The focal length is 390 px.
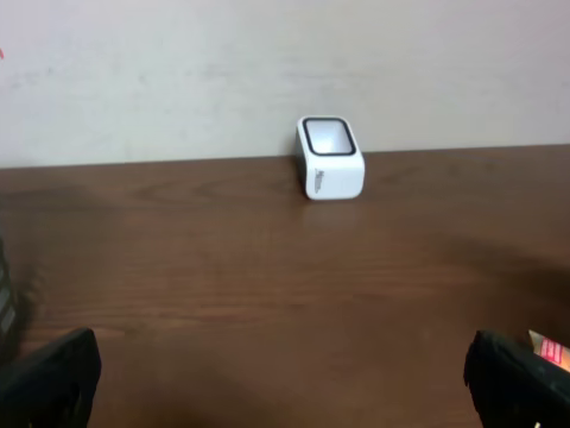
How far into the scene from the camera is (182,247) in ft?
1.509

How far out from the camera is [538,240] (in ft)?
1.759

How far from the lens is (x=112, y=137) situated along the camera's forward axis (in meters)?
0.594

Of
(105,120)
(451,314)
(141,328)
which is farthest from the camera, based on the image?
(105,120)

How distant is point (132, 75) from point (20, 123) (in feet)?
0.580

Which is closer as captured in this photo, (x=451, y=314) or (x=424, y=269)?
(x=451, y=314)

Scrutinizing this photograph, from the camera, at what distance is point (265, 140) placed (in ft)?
2.163

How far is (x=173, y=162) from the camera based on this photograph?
2.085 feet

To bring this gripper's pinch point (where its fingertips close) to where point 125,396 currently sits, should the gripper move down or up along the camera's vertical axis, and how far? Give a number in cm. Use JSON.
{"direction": "down", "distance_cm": 11.3}

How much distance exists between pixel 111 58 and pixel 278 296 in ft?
1.332

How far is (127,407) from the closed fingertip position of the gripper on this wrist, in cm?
26.7

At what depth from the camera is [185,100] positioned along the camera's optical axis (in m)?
0.590

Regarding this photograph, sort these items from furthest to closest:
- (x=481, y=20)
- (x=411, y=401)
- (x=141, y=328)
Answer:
(x=481, y=20), (x=141, y=328), (x=411, y=401)

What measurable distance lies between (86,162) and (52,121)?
0.075 m

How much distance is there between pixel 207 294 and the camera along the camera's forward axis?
1.328 feet

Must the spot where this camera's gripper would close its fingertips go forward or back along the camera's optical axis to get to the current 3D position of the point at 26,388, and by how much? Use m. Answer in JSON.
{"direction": "back", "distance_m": 0.026}

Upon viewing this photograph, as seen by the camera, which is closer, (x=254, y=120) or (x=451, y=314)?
(x=451, y=314)

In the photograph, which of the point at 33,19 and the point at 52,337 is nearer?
the point at 52,337

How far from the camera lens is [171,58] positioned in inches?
21.80

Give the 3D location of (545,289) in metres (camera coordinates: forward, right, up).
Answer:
(0.456, 0.309, -0.090)

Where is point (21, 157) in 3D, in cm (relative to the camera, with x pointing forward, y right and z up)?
(57.8, -40.1, 8.6)

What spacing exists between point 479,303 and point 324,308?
0.175 meters

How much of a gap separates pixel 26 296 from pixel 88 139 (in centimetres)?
29.0

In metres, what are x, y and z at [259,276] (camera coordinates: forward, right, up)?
(0.433, -0.029, -0.070)

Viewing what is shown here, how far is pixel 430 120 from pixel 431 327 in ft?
1.471

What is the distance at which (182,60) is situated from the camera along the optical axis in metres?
0.558

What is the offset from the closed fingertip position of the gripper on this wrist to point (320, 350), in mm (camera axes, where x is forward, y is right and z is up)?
(265, 34, -93)
